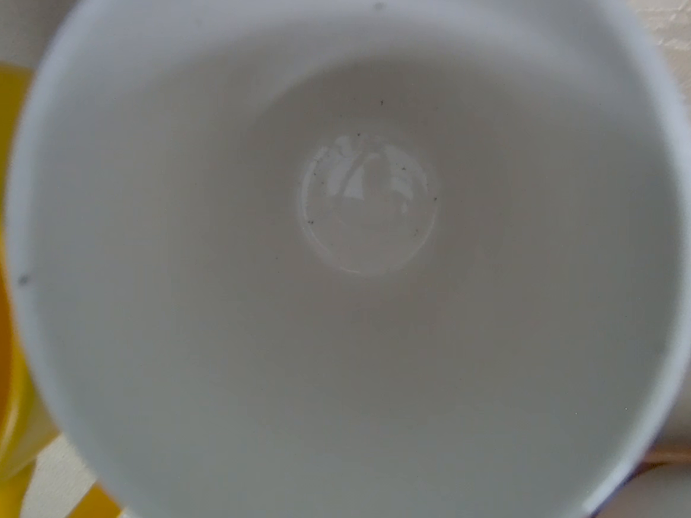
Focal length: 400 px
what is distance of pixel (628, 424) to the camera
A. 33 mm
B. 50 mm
B
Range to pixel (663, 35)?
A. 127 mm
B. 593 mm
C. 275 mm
A
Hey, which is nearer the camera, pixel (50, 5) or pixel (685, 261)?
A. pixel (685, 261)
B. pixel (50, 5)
A
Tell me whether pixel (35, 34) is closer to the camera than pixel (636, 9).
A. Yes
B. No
B
